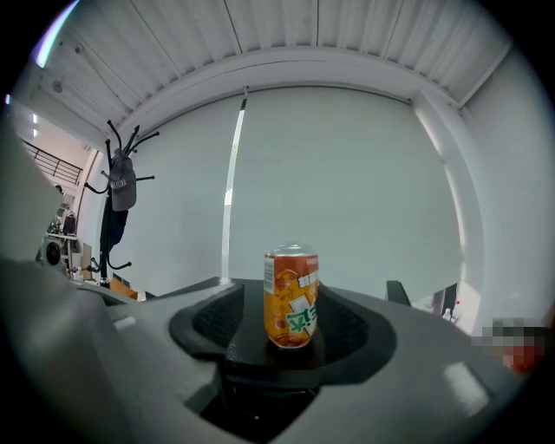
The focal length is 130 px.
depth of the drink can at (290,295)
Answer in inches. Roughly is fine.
5 inches
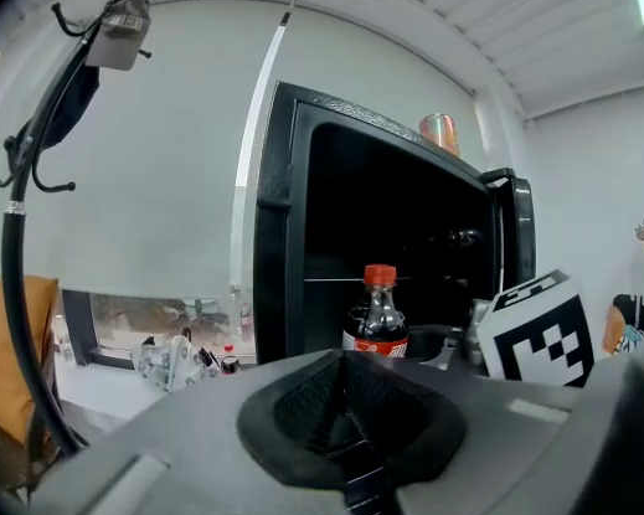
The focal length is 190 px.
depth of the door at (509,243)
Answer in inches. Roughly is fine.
9 inches
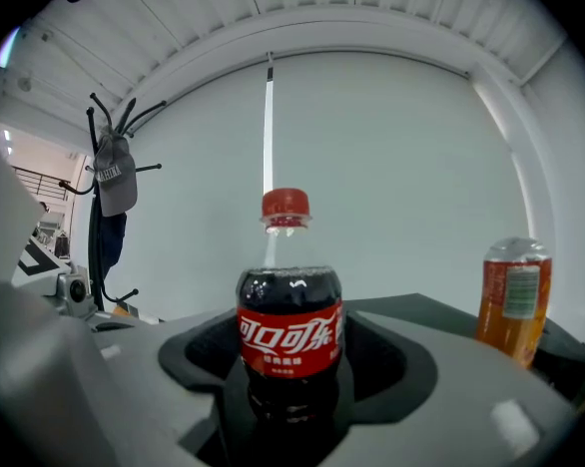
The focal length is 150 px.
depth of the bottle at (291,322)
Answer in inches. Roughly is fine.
2 inches
